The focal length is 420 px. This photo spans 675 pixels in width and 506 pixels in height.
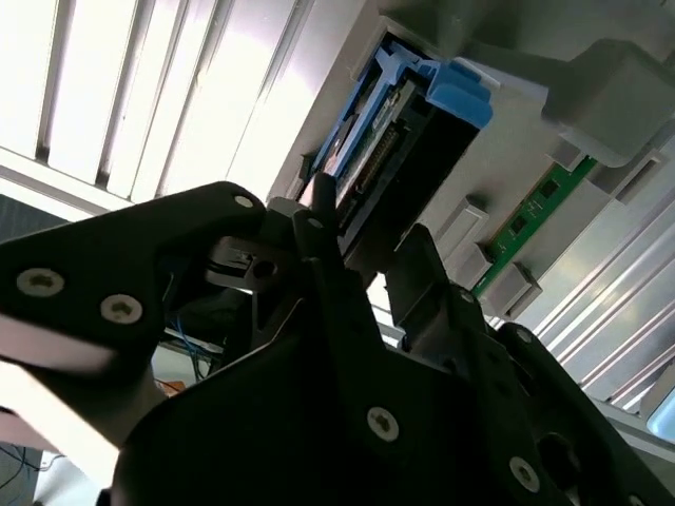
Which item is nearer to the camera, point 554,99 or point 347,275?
point 347,275

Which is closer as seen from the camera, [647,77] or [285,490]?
[285,490]

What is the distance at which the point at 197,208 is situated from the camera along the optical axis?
0.097 metres

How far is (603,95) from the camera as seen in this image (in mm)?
118

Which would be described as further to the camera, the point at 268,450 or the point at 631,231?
the point at 631,231

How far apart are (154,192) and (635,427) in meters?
0.493

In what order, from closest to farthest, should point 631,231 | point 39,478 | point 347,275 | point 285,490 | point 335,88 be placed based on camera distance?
point 285,490
point 347,275
point 335,88
point 631,231
point 39,478

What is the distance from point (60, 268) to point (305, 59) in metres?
0.215

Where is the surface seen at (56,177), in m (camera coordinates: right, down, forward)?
(-0.194, -0.051, 0.285)

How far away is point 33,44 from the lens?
24.3cm

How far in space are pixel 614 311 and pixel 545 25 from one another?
0.769 feet

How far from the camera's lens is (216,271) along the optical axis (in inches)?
4.27

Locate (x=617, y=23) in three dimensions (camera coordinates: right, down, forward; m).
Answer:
(0.157, -0.127, 0.231)

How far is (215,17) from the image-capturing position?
236mm

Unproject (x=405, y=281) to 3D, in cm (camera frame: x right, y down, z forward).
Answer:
(2.3, 1.0, 13.8)

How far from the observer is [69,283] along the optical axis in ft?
0.217

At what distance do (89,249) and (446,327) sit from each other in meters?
0.083

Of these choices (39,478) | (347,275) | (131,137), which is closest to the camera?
(347,275)

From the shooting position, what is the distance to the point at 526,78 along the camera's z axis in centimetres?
14.9

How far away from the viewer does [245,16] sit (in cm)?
23.5

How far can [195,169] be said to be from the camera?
28.2cm

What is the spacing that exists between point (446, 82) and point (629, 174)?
0.695ft

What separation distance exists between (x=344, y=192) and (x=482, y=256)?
183 mm
